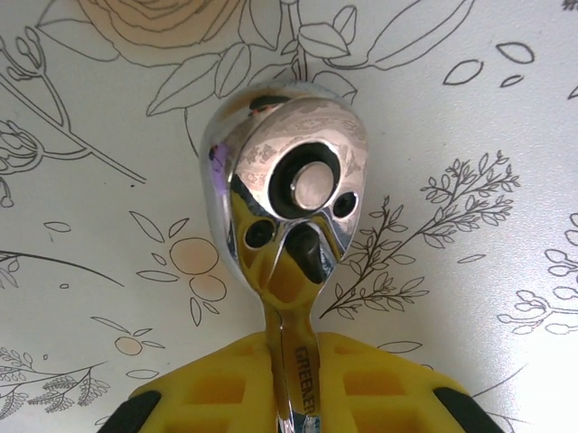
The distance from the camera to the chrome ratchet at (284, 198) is 6.0 centimetres.
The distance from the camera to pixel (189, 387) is 6.5 centimetres.
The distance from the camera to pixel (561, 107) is 6.3 centimetres.
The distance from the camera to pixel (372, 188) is 7.4 centimetres.
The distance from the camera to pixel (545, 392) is 9.5 centimetres.
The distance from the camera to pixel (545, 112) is 6.4 centimetres.
